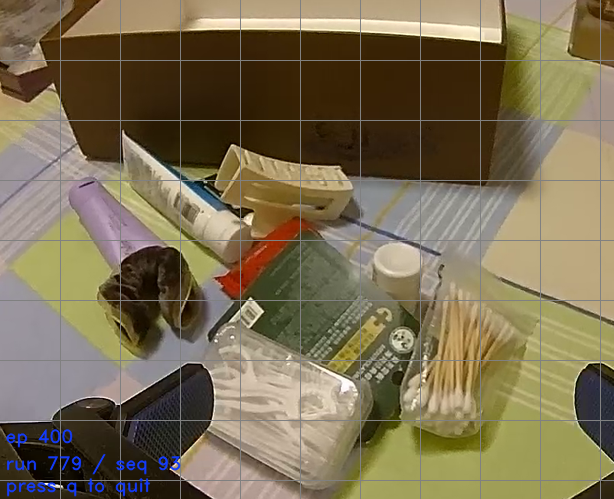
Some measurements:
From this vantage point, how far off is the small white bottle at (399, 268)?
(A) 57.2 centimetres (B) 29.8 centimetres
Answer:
(B)
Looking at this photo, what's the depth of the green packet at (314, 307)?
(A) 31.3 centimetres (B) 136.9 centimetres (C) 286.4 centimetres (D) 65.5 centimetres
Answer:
(A)
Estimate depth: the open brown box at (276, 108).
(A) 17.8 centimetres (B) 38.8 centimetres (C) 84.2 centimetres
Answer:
(B)
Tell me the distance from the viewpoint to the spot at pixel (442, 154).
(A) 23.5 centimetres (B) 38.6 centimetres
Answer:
(B)
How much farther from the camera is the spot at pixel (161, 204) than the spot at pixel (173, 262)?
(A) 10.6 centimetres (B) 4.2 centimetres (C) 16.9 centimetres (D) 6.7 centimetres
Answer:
(D)
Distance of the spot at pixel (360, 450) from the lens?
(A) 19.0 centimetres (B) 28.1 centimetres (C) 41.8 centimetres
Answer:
(B)
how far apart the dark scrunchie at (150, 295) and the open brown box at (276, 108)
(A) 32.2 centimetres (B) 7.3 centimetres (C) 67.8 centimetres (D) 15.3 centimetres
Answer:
(D)
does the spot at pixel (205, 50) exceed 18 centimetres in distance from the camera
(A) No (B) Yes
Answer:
(B)
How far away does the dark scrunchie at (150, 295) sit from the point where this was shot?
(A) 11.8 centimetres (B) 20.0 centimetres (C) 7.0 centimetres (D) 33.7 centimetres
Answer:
(D)
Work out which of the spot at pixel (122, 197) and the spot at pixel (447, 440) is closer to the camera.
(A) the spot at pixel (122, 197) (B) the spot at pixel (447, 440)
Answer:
(B)
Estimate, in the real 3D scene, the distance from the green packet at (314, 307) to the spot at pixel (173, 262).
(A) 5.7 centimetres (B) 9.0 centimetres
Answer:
(B)
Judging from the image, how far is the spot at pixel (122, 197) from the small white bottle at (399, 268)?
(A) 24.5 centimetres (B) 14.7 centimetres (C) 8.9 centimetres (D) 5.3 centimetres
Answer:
(A)
